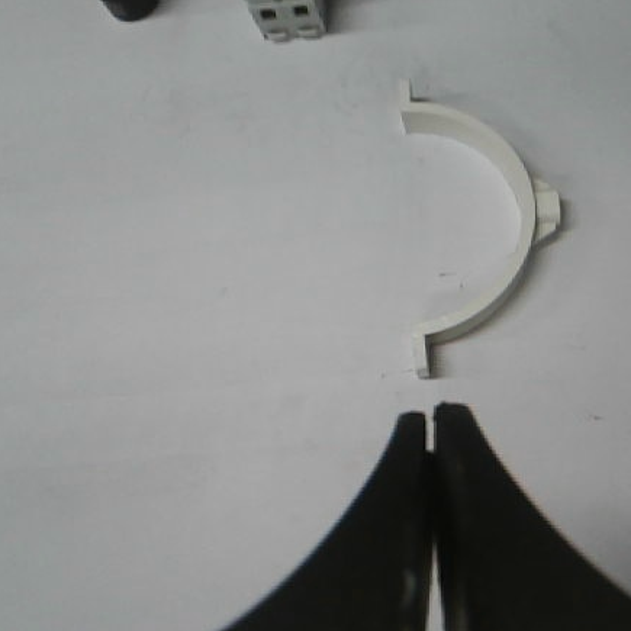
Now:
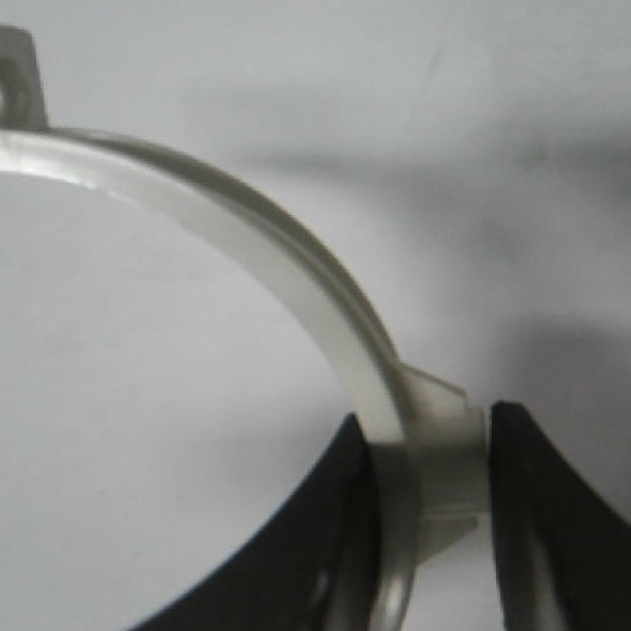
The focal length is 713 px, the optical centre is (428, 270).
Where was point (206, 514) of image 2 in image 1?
out of view
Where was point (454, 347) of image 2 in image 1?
[134, 213]
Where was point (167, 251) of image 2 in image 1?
[3, 175]
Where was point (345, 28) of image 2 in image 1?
[107, 80]
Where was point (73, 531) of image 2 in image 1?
out of view
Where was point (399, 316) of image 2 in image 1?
[109, 200]
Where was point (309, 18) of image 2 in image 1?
[91, 77]
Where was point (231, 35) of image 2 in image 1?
[55, 85]
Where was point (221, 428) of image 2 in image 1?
[9, 256]
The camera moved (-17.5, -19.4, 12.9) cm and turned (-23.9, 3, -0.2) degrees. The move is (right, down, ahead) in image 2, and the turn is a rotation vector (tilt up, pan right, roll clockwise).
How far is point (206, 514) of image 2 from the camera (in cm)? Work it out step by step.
Same point in image 1: out of view, so can't triangulate
Depth ~ 19.2 cm
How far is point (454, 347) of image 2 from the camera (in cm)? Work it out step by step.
Same point in image 1: (134, 213)
Lens distortion: small
Without the rotation = (134, 213) rotated by (23.9, -3, 0.2) degrees = (46, -124)
Shift in y = -124 - 347 = -471 px
Pixels from centre = -124 - 270 = -394 px
Depth = (focal length * move down - pixels from centre * move ahead) / shift = (713 * (-19.4) - (-394) * 12.9) / (-471) = (-13832.2 - (-5082.6)) / (-471) = -8749.6 / (-471) = 18.6 cm
